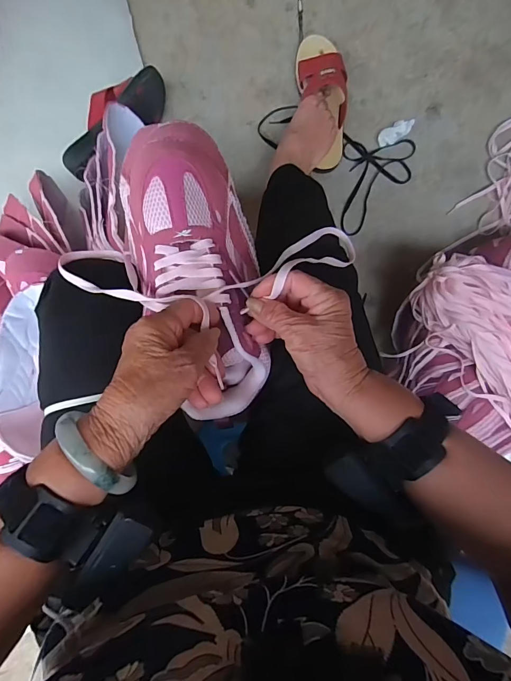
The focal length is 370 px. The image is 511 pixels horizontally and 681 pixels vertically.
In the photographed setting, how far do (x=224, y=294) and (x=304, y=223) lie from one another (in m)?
0.263

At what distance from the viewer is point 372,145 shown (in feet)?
2.311

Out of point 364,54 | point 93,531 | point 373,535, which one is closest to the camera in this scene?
point 93,531

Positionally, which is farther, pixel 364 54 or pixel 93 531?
pixel 364 54

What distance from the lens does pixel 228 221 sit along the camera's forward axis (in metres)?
0.356

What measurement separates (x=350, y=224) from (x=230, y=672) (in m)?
0.686

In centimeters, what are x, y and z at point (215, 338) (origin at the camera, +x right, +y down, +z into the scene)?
(-3.3, -0.2, 30.5)

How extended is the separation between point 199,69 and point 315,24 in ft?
0.737

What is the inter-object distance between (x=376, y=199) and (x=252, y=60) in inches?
13.62

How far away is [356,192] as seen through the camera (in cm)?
71.3

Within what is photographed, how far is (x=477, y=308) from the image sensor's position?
553mm

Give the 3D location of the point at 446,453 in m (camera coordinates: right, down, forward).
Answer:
(0.136, 0.080, 0.266)

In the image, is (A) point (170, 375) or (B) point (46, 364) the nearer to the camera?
(A) point (170, 375)

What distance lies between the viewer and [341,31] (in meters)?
0.678

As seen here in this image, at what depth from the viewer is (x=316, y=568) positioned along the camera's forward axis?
0.273 meters

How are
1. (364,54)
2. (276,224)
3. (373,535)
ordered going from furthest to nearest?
(364,54)
(276,224)
(373,535)

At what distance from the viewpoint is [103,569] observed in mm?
236

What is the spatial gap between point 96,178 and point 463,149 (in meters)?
0.657

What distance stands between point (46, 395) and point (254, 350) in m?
0.205

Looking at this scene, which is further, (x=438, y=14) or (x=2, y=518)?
(x=438, y=14)

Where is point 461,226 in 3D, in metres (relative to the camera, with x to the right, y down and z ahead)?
(0.391, -0.218, 0.712)

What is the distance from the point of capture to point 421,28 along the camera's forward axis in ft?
2.212

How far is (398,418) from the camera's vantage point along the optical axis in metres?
0.273
